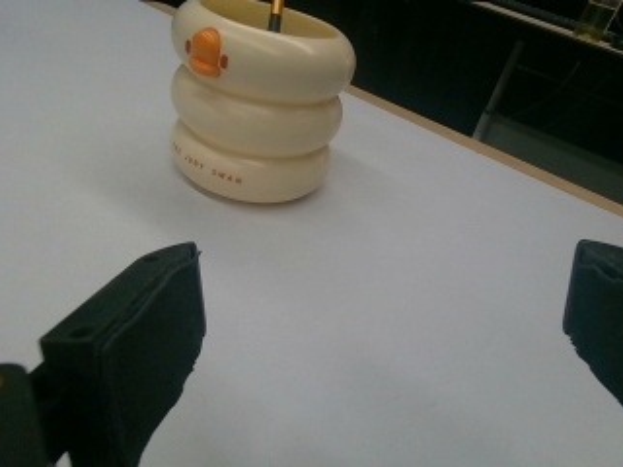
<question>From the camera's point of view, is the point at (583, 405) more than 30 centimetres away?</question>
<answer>nope</answer>
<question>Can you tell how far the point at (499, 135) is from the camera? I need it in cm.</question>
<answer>168.6 centimetres</answer>
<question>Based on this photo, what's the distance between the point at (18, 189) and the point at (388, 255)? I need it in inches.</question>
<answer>8.0 inches</answer>
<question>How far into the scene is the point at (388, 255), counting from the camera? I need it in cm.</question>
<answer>25.3 centimetres</answer>
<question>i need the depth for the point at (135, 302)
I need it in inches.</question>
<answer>2.8 inches</answer>
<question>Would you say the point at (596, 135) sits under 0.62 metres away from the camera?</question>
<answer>nope</answer>
